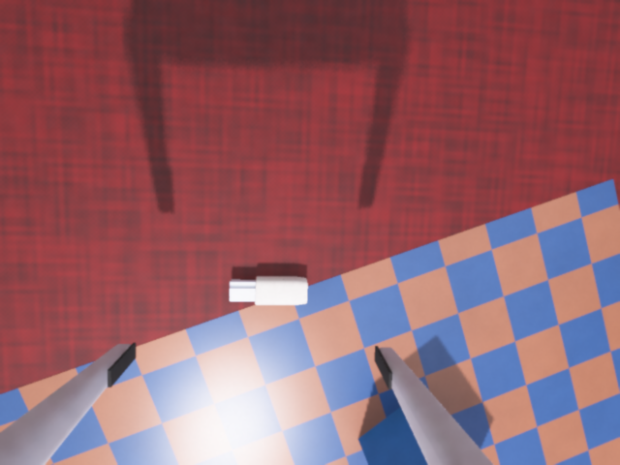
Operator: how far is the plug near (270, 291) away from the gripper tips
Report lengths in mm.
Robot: About 66 millimeters straight-line.
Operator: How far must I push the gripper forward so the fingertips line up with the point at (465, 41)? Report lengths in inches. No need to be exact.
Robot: 4 inches.
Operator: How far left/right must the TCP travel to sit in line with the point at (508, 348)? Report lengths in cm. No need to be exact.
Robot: Maybe 16 centimeters right.
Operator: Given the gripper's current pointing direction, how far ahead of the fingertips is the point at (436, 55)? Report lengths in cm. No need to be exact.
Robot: The point at (436, 55) is 9 centimeters ahead.
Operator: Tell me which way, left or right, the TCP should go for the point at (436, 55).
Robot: Right, as far as I can tell.
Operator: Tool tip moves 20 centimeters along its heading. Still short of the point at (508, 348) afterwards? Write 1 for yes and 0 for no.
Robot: 0
